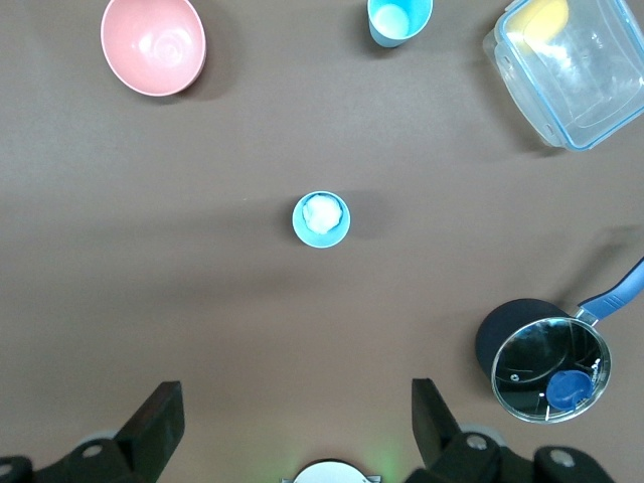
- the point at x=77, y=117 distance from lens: 57.0 cm.
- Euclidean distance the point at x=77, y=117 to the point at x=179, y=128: 15.2 cm.
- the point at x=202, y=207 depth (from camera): 59.8 cm.
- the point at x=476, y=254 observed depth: 60.7 cm.
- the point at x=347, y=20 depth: 53.2 cm.
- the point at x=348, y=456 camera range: 70.6 cm.
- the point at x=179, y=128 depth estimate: 57.1 cm.
